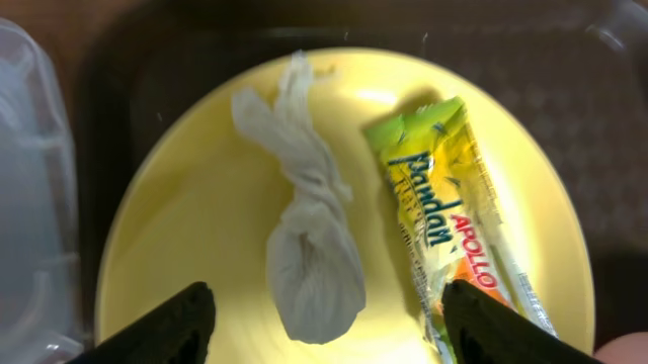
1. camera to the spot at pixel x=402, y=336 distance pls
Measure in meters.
0.139 m from the camera.
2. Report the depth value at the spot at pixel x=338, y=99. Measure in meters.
Looks like 0.140 m.
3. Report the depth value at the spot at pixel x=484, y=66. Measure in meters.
Looks like 0.173 m.
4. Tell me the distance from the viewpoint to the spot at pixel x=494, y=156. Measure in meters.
Roughly 0.151 m.
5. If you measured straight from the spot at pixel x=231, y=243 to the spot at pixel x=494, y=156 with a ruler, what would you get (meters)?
About 0.123 m, straight-line.
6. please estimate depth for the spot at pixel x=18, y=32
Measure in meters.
The depth is 0.127 m.
